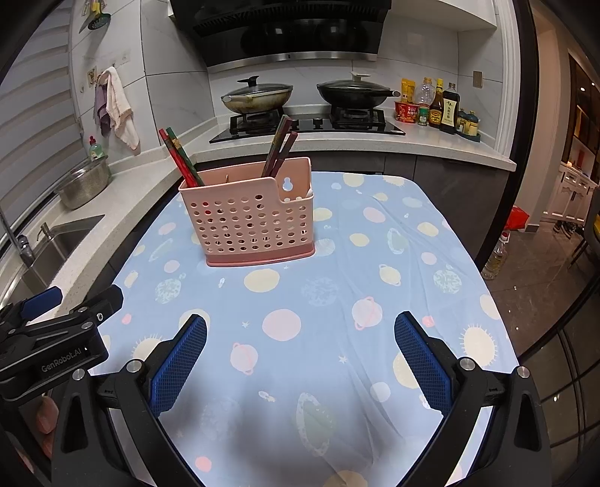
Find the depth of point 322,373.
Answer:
235 millimetres
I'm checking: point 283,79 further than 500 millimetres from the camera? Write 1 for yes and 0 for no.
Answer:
1
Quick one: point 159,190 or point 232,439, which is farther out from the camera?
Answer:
point 159,190
